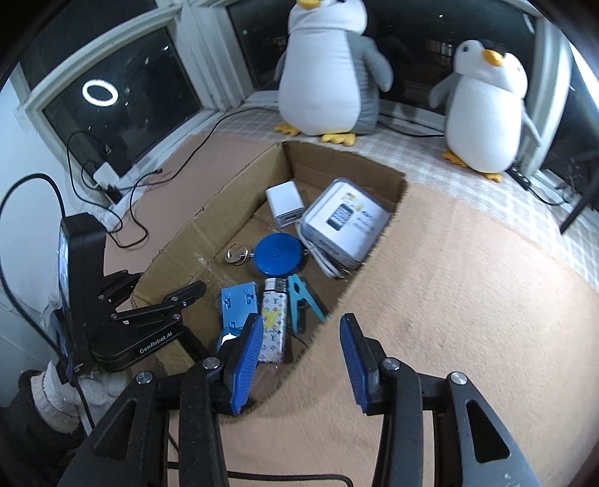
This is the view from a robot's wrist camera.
Going by the image alone, is the blue plate at <238, 305> on the right or the left of the grey-white carton at <346, 221>? left
Would the white charger turn out narrow enough for fingers spreading to 2.8 inches? Yes.
From the blue plate at <238, 305>, which vertical direction in the image leads to the grey-white carton at <346, 221>? Say up or down. up
To get the white charger onto the patterned lighter, is the required image direction down or up? down
The grey-white carton at <346, 221> is the destination. Which way should the open cardboard box at <210, 221> be pushed: left or right? right
in the photo, does the white charger have to go down or up to get to the teal clothespin? down
